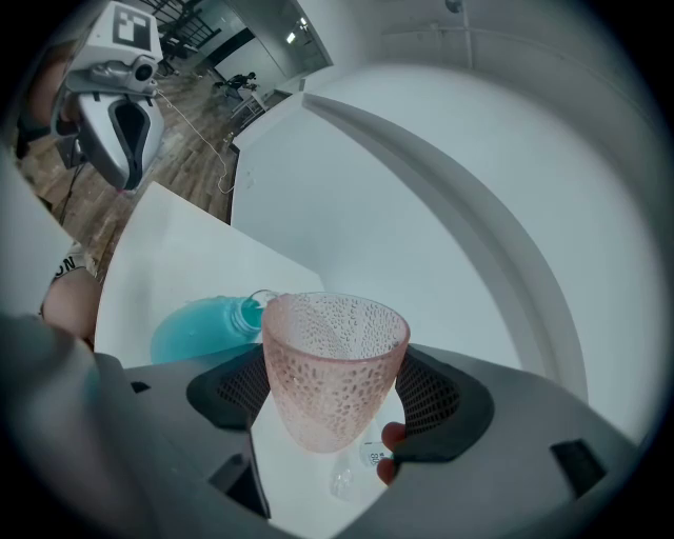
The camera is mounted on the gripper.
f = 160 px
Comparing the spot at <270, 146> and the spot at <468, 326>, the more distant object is the spot at <270, 146>.
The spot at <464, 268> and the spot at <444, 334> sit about 24.9 centimeters from each other.
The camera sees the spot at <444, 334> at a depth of 46.0 centimeters.
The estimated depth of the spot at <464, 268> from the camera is 49.4 centimeters.
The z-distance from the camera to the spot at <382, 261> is 64.1 centimeters.
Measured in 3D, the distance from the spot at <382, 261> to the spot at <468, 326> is 40.3 centimeters.
